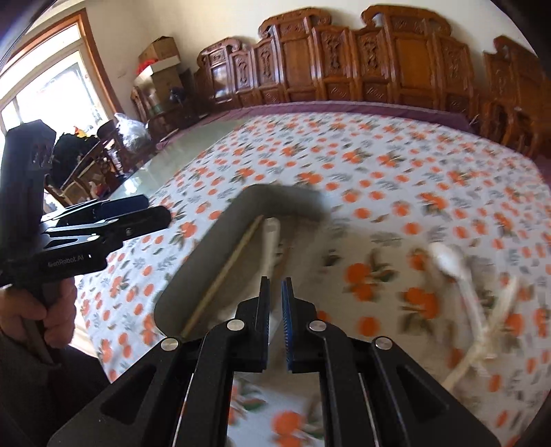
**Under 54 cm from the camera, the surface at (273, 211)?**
Yes

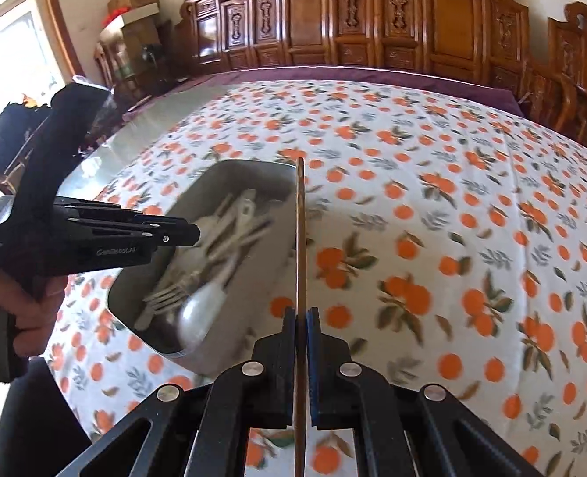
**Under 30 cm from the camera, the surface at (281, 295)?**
Yes

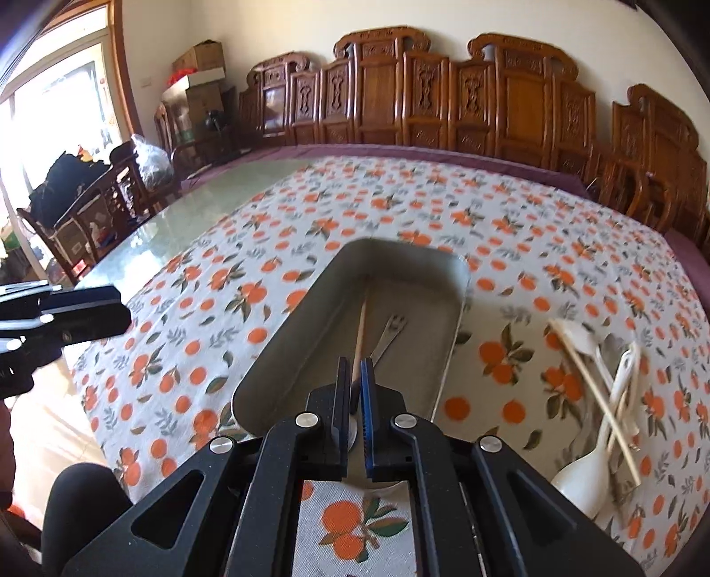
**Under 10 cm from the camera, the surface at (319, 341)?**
No

